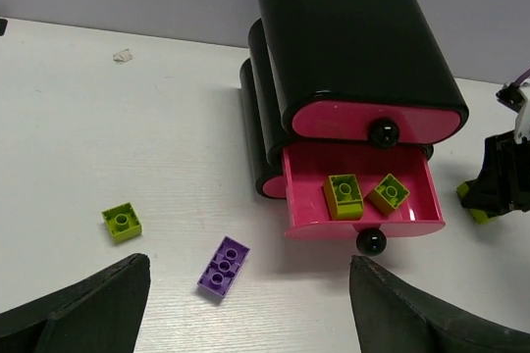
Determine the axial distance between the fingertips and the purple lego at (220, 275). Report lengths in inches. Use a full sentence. Along where the gripper points, the separation between its tips and the purple lego at (220, 275) is 5.1 in.
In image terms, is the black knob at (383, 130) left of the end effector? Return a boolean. False
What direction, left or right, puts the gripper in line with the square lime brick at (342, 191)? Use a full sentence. Aligning the TCP with the square lime brick at (342, 191) requires a shift to the right.
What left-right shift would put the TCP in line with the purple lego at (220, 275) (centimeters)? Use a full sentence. The left/right displacement of the purple lego at (220, 275) relative to the tool tip is 3.9 cm left.
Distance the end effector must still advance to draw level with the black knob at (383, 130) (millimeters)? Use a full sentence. Looking down the gripper's axis, the fingertips are behind the black knob at (383, 130) by 216 mm.
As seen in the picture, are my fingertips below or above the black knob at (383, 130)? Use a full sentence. The fingertips appear below the black knob at (383, 130) in the picture.
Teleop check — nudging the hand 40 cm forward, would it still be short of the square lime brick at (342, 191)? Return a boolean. False
